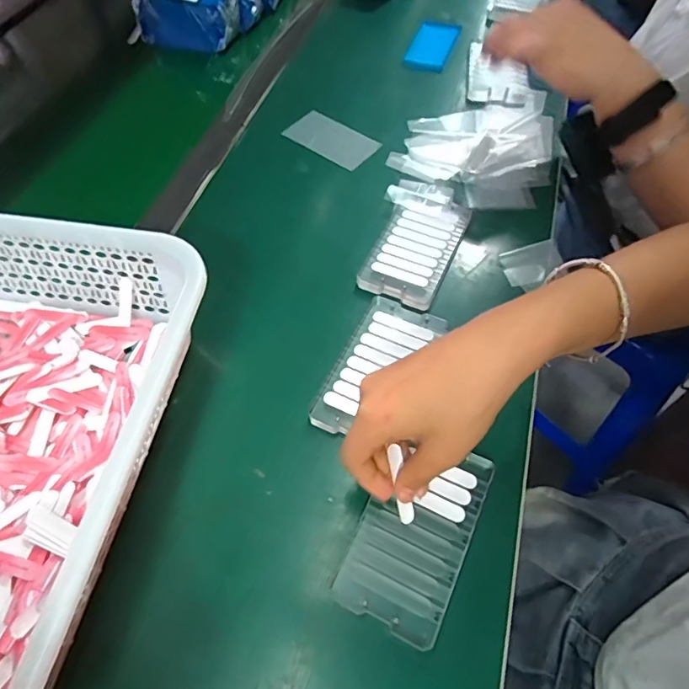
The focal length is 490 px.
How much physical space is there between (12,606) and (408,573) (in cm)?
22.9

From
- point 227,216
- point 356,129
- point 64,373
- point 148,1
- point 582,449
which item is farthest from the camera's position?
point 582,449

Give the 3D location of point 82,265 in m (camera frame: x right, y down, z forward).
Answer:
(-0.206, -0.062, 0.389)

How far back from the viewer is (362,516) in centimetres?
32.5

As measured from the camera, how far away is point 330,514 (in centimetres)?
33.8

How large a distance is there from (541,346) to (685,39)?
0.419m

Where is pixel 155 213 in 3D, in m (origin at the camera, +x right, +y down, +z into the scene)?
(-0.199, -0.138, 0.521)

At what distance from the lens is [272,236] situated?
1.605 ft

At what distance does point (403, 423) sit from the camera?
0.268 meters

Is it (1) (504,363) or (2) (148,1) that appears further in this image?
(2) (148,1)

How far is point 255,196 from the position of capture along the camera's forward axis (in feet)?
1.672

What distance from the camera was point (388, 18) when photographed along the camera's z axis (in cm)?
70.2

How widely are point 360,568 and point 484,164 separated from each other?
408 mm

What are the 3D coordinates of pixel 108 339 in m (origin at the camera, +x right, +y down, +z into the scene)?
(-0.194, -0.005, 0.407)

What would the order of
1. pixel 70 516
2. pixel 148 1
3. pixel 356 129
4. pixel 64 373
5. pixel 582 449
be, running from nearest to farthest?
1. pixel 70 516
2. pixel 64 373
3. pixel 356 129
4. pixel 148 1
5. pixel 582 449

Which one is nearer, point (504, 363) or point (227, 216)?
point (504, 363)

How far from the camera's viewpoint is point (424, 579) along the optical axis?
302 mm

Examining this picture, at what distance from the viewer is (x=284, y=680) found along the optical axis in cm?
28.7

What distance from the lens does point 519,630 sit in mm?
454

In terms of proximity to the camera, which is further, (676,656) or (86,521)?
(676,656)

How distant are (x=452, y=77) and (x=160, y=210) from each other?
0.381 metres

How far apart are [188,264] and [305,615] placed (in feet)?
0.809

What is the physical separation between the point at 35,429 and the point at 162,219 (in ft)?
0.836
